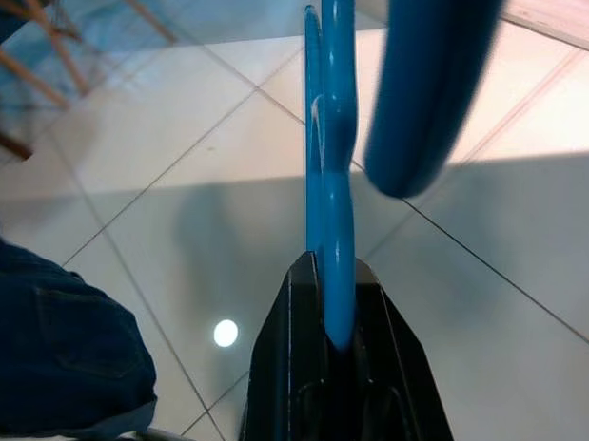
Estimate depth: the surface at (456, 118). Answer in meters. 0.091
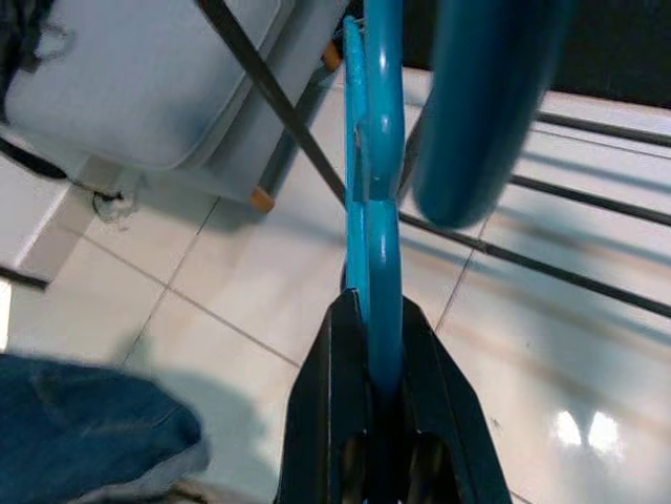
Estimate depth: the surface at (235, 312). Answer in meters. 0.870
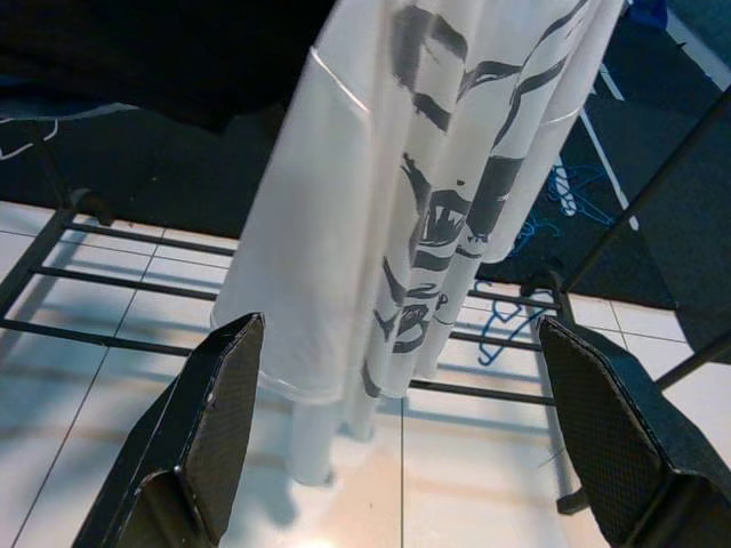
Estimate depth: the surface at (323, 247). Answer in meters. 0.279
